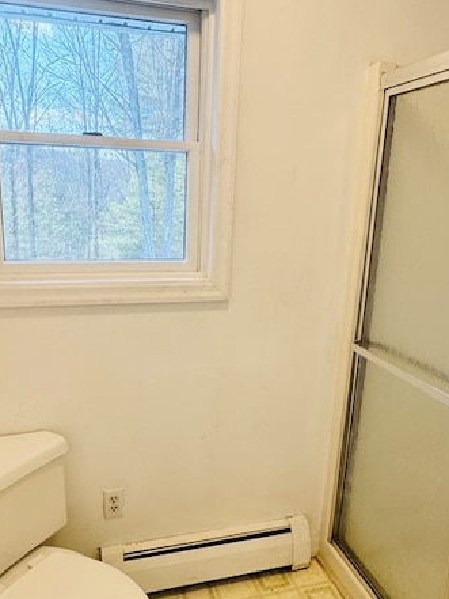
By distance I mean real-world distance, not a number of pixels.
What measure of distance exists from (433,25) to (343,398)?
1250 millimetres

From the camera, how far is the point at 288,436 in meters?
1.73

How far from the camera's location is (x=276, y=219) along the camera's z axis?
151 centimetres

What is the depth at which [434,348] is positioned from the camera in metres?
1.41

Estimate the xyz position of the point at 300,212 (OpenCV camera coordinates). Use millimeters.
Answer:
(238, -280, 1537)

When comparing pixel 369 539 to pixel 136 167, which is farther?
pixel 369 539

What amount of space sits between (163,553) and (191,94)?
153cm

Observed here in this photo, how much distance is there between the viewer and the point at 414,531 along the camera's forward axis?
1506 millimetres

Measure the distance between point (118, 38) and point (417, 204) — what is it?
1017mm

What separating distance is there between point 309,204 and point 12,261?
3.10 feet

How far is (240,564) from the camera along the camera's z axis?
5.58 ft

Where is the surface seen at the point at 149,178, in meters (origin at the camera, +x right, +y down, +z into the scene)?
(-0.24, -0.38, 1.45)

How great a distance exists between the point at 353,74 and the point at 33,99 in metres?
0.97

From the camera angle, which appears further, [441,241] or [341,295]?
[341,295]

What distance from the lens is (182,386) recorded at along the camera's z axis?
1.55m

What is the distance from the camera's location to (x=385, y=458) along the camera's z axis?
163 cm

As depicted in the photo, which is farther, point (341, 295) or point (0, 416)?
point (341, 295)

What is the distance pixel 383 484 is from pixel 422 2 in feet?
5.11

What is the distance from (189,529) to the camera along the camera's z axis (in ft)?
5.53

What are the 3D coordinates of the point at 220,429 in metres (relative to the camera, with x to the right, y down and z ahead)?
(-0.02, 0.46, 1.64)

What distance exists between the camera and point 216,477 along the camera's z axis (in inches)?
65.9
